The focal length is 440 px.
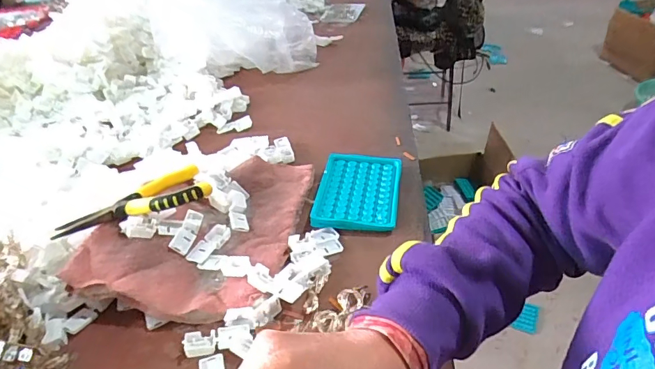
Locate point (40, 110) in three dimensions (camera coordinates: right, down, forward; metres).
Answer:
(-0.478, -0.123, 0.769)

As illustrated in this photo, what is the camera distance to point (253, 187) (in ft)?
1.822

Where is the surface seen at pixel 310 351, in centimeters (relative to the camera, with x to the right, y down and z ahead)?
(-0.9, 8.9, 23.3)

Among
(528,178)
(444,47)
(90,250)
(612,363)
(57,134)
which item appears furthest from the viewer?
(444,47)

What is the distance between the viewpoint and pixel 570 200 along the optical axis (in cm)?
29.3

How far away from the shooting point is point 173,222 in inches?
18.87

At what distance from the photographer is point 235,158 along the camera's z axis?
2.033 feet

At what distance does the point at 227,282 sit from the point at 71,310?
154 millimetres

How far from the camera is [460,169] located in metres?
1.569

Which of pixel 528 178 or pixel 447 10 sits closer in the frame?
pixel 528 178

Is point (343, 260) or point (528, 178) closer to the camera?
point (528, 178)

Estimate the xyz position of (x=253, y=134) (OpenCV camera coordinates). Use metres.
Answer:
(-0.112, -0.077, 0.682)

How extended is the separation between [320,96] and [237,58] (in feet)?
0.608

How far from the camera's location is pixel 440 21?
1.845 metres

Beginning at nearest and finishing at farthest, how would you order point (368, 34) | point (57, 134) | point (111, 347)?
point (111, 347) < point (57, 134) < point (368, 34)

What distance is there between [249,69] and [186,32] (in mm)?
139

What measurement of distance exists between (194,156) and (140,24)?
448mm

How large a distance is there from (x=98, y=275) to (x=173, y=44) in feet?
1.683

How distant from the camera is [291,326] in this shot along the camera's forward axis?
0.396 metres

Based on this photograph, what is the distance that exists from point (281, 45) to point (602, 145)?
0.652 meters

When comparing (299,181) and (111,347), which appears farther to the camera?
(299,181)

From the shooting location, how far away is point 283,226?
1.646ft

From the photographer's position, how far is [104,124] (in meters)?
0.727
